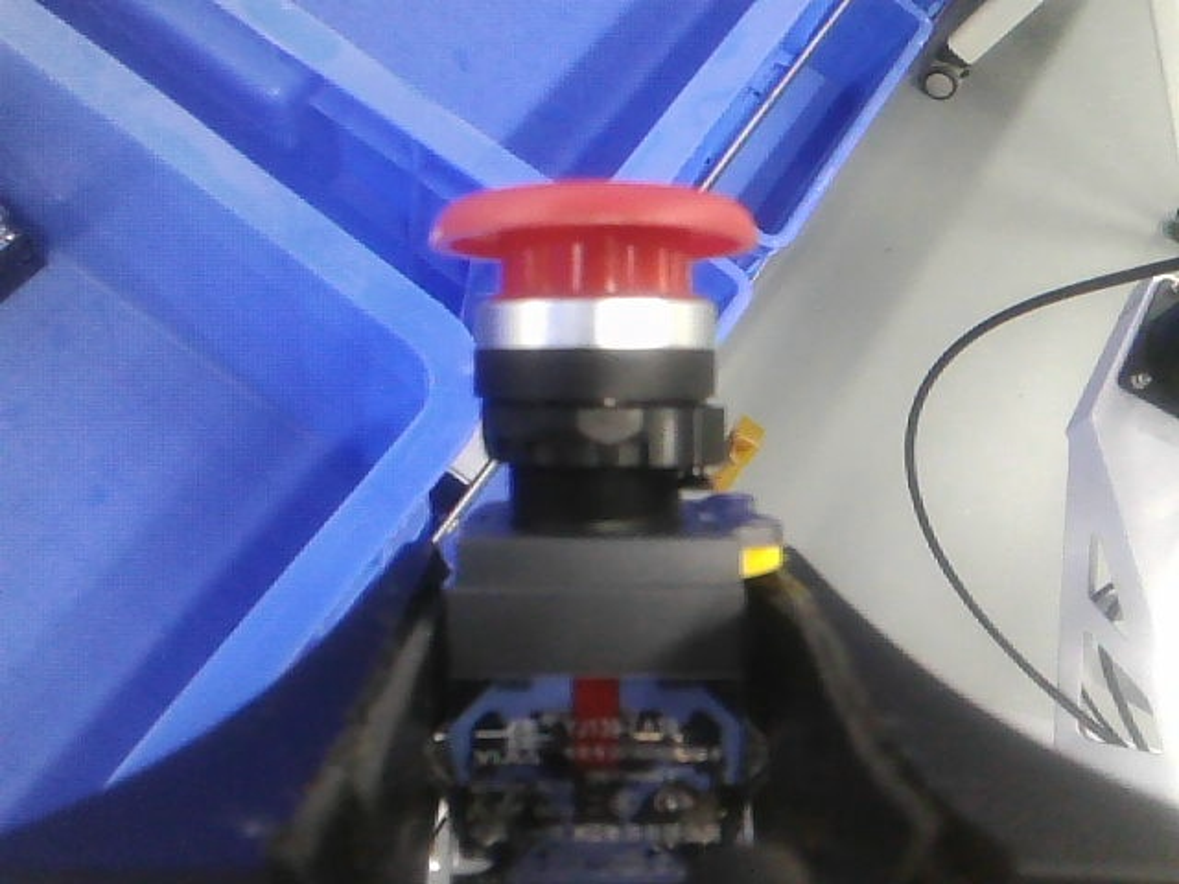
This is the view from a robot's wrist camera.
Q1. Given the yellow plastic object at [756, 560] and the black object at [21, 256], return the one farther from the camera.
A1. the black object

